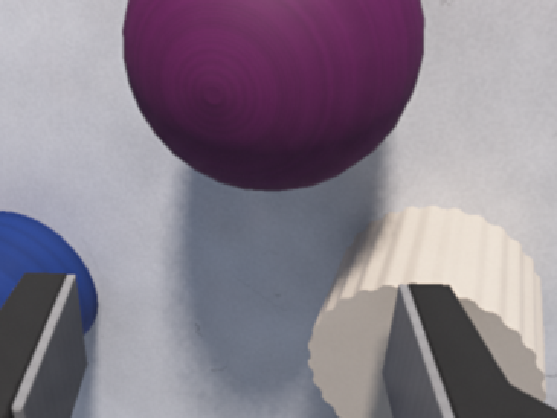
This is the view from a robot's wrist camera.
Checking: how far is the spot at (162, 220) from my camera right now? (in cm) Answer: 14.3 cm or so.
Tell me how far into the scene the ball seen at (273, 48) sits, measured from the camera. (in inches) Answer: About 2.8 in from the camera.
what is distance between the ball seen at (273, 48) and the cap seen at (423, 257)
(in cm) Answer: approx 5.0 cm
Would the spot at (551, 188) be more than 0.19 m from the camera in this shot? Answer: No
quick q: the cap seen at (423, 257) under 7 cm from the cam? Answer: No
